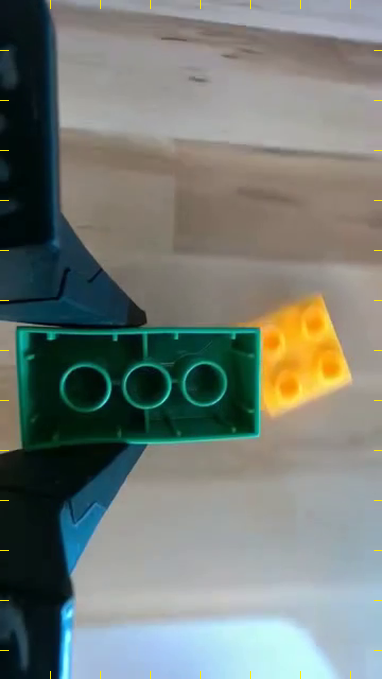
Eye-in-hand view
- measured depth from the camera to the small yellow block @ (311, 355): 117 mm
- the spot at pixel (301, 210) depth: 135 mm
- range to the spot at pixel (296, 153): 134 mm
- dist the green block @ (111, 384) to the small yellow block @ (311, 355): 68 mm
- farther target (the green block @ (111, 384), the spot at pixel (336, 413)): The spot at pixel (336, 413)
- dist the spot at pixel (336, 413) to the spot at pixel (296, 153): 105 mm
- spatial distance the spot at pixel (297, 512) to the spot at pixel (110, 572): 79 mm
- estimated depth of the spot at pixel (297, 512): 142 mm
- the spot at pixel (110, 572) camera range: 136 mm
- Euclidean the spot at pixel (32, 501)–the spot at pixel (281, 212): 126 mm
